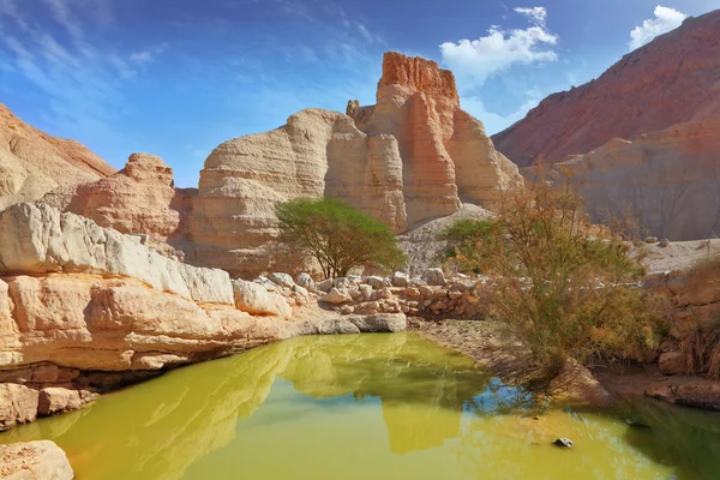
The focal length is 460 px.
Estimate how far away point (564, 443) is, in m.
4.627
